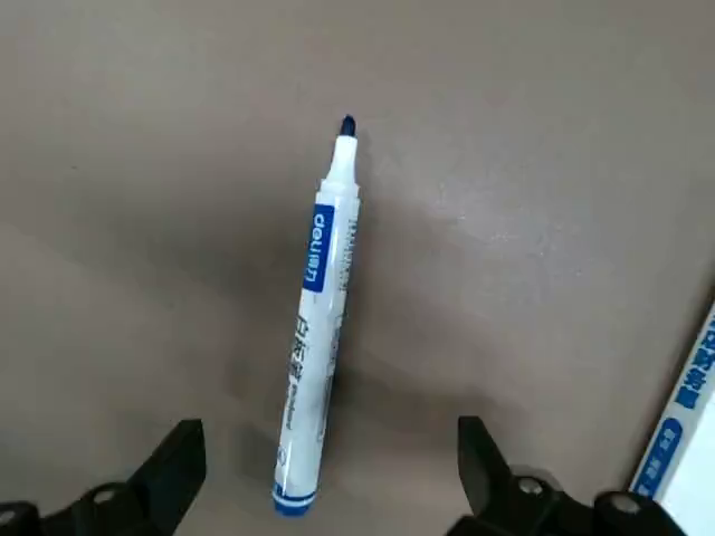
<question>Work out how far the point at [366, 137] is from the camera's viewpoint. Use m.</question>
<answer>approx. 0.147m</answer>
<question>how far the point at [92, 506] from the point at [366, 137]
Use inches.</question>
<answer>approx. 5.0in</answer>
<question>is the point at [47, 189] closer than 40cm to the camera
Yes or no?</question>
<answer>yes</answer>
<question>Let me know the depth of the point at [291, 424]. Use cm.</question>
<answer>approx. 14.6cm</answer>
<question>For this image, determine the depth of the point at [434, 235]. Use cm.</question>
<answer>approx. 14.9cm</answer>
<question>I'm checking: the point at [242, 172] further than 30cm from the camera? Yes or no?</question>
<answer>no</answer>
